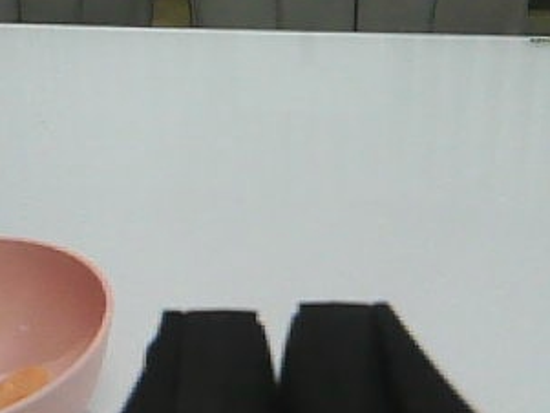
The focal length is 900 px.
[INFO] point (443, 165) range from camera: 62.9 centimetres
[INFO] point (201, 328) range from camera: 11.3 centimetres
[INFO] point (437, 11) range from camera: 128.4 centimetres
